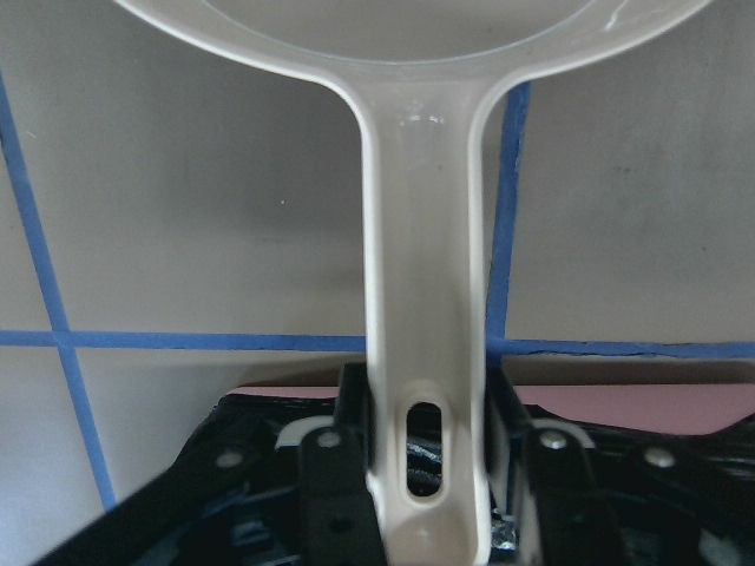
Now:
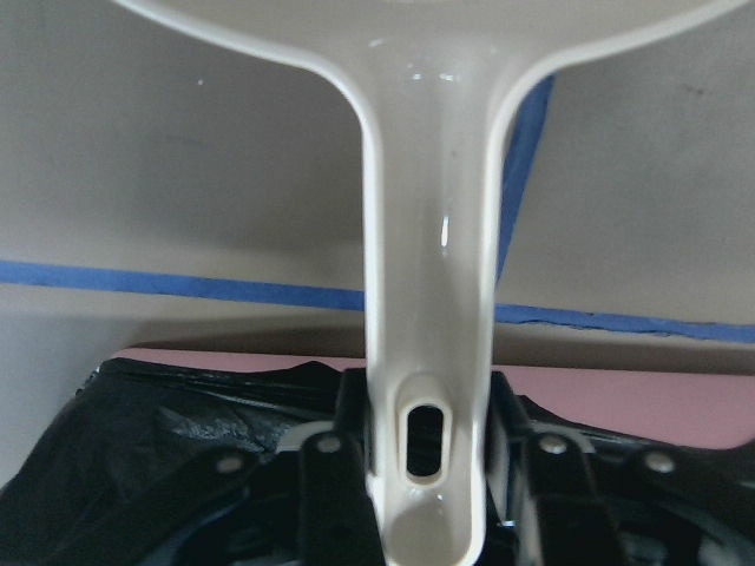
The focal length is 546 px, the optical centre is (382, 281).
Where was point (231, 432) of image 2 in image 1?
hidden
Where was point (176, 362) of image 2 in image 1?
[272, 397]
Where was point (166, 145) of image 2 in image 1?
[262, 244]
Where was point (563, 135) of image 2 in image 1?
[534, 210]
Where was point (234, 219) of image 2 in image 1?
[308, 291]
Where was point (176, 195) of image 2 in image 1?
[269, 277]
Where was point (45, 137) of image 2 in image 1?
[185, 246]
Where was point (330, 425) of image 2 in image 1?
on the gripper
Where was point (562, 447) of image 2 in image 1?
on the gripper
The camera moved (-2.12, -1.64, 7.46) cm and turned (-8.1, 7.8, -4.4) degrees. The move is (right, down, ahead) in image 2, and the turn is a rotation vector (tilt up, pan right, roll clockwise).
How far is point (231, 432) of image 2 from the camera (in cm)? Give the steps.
In image 1: hidden, so can't triangulate
Depth by eye: about 17.2 cm
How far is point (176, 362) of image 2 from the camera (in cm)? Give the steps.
In image 1: (272, 397)
Lens distortion: small
Corrected for the turn = (272, 397) rotated by (8.1, -7.8, 4.4) degrees = (189, 309)
Shift in y = 309 - 362 = -53 px
Pixels from centre = 309 - 281 = 28 px
Depth = (focal length * move down - pixels from centre * move ahead) / shift = (546 * (-1.64) - 28 * 7.46) / (-53) = (-895.44 - 208.88) / (-53) = -1104.32 / (-53) = 20.8 cm
